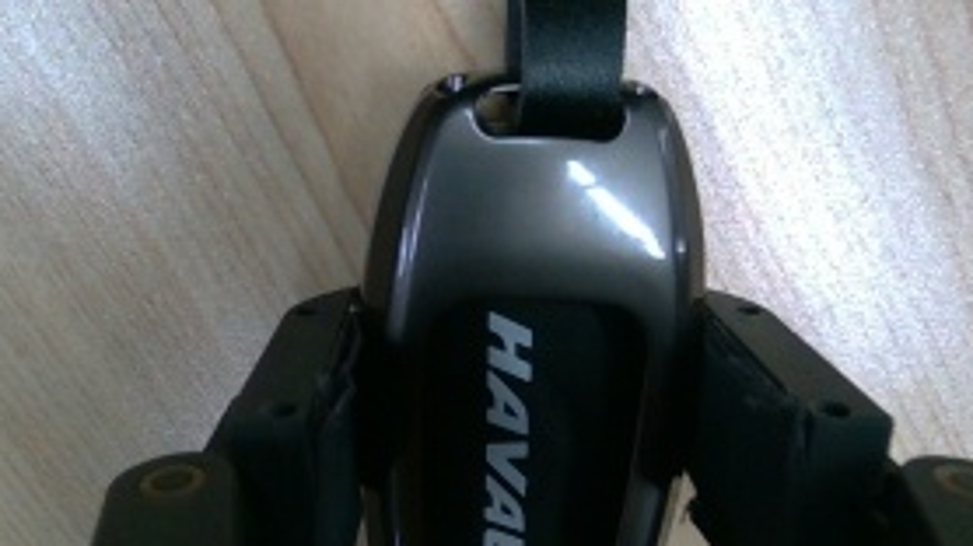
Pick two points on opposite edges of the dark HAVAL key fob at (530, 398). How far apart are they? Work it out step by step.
Actual size: about 3.3 cm
Opposite edges: (361, 386), (672, 409)
Apparent size = sqrt((672 - 361)^2 + (409 - 386)^2) = 312 px
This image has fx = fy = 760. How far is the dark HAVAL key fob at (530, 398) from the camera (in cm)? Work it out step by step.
Distance from the camera = focal length * actual size / apparent size = 760 * 3.3 / 312 = 8.0 cm
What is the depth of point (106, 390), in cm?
11.2
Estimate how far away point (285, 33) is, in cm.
9.6
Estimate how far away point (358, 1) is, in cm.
9.5
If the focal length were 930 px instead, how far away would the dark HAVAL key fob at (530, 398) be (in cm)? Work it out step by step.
Distance from the camera = focal length * actual size / apparent size = 930 * 3.3 / 312 = 9.8 cm
